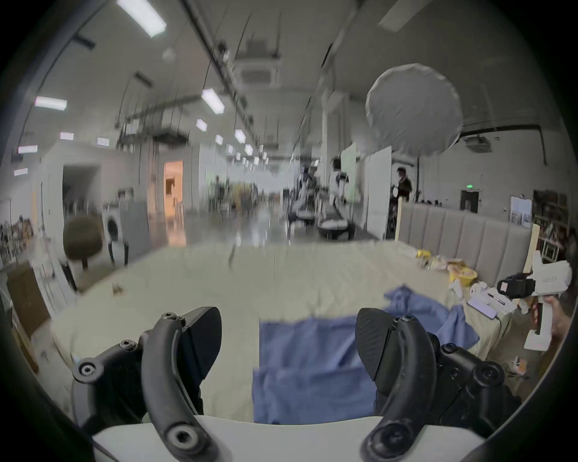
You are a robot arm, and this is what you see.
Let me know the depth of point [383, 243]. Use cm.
It's about 128.0 cm away.
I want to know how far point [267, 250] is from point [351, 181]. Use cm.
They're about 369.9 cm apart.
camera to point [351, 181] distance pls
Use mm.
Maybe 4073 mm.
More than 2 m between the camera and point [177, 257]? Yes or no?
No
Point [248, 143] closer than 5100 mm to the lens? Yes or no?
No
